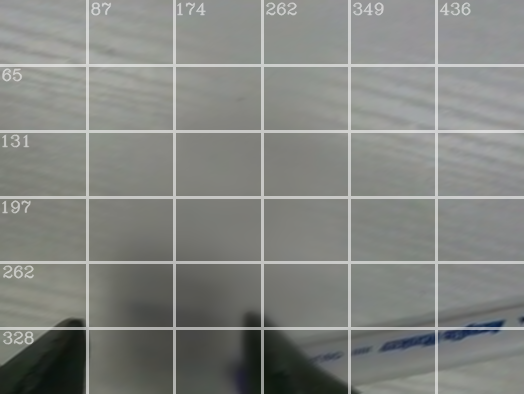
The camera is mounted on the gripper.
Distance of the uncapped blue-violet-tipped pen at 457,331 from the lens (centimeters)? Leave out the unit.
17.4
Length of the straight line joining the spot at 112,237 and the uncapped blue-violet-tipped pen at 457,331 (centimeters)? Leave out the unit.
10.0
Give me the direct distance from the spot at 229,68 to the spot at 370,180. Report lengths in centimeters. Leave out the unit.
4.8
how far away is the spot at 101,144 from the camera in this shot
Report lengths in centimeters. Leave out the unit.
16.2
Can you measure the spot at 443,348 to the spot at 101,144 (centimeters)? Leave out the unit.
11.1
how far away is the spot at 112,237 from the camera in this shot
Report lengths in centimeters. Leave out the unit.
16.5
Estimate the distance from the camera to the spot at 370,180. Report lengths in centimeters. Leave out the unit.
16.9
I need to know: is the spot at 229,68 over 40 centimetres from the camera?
no
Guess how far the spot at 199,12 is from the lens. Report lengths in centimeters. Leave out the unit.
16.1
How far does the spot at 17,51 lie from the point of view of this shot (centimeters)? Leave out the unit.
15.8
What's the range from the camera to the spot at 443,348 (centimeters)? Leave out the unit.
17.4
